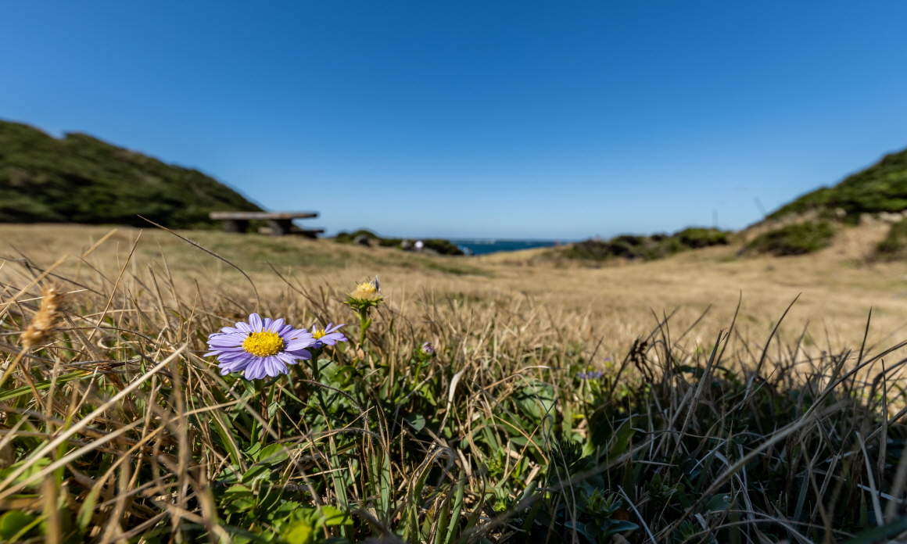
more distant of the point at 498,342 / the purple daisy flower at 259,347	the point at 498,342
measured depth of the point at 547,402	196 mm
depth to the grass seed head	152 mm
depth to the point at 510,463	186 mm
